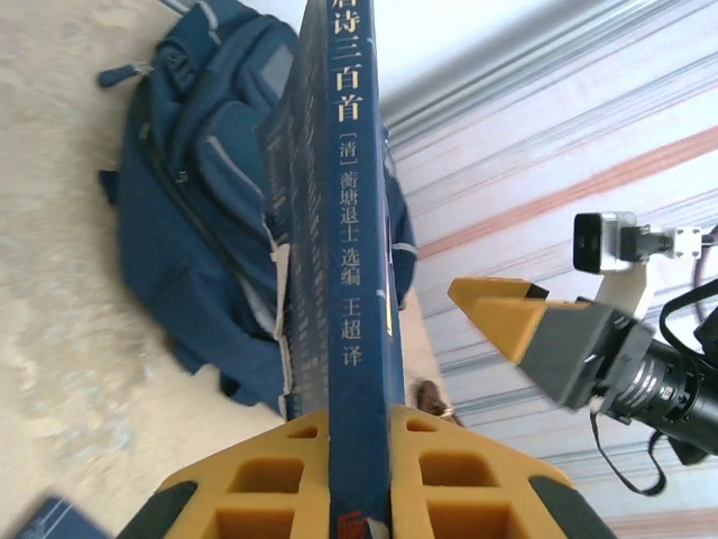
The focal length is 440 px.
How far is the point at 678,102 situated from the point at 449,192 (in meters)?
0.37

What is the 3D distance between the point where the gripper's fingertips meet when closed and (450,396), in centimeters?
76.5

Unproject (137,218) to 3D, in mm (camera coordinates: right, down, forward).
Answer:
(-142, -32, 285)

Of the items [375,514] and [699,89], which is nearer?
[375,514]

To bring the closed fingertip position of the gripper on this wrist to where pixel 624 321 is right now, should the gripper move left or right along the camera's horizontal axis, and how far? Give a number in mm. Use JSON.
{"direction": "right", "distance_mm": 149}

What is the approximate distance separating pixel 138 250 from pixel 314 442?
0.821 ft

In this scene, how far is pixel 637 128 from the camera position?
0.69 meters

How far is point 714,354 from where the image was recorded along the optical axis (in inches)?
10.75

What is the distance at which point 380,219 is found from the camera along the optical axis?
0.245 feet

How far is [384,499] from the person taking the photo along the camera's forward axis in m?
0.06

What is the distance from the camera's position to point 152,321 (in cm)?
30.8

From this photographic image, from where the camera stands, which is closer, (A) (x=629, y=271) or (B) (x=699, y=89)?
(A) (x=629, y=271)

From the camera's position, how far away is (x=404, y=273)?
1.947ft

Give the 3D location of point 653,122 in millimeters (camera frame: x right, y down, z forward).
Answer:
(467, -224, 675)

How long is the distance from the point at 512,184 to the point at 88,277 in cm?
68.7

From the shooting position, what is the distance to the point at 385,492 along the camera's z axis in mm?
63

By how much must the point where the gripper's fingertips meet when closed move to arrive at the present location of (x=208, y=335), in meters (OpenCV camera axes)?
(-0.098, 0.011, 0.196)

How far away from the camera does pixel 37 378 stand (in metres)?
0.24

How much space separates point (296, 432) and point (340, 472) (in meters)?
0.02

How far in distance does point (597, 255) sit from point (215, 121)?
30.9 centimetres

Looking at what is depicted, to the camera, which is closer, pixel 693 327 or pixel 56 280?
pixel 56 280

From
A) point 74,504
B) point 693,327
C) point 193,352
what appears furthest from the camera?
point 693,327

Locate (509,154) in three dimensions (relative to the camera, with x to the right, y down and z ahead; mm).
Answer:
(278, -200, 778)

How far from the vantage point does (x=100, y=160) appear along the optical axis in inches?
12.51

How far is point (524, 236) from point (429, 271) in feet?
0.60

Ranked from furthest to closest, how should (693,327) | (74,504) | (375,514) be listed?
(693,327), (74,504), (375,514)

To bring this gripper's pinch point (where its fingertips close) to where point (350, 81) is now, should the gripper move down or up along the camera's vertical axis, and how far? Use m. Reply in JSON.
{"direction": "up", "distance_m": 0.069}
